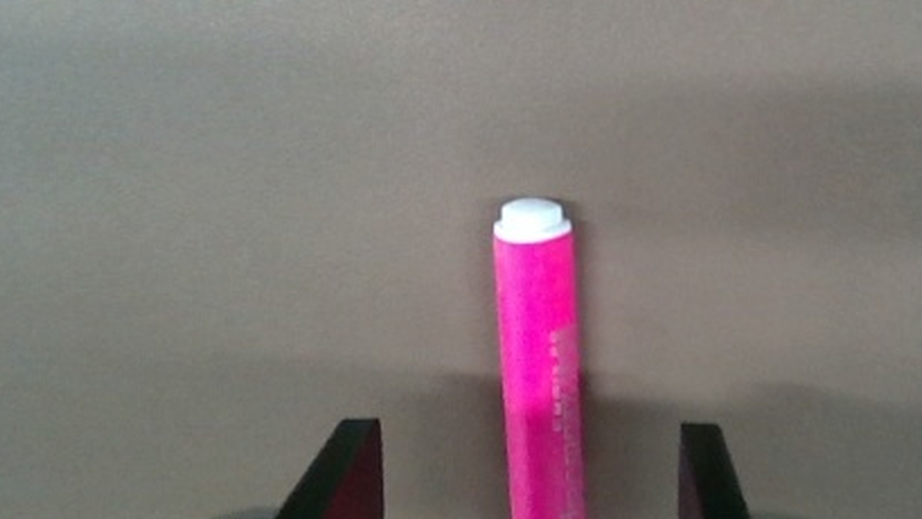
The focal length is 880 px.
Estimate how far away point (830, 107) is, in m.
0.170
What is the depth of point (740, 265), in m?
0.177
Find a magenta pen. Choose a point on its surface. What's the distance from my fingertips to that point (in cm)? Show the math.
Where the fingertips would meet: at (536, 470), depth ≈ 16.4 cm
Magenta pen: at (539, 420), depth ≈ 17.5 cm
Forward = object depth - fingertip depth = 17.5 - 16.4 = 1.1 cm
Right of the fingertips ≈ 0.0 cm
Down from the fingertips ≈ -0.6 cm
Total distance = √(forward² + right² + down²) = √(1.1² + 0.0² + (-0.6)²) = 1.3 cm
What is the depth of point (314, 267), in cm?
18.4
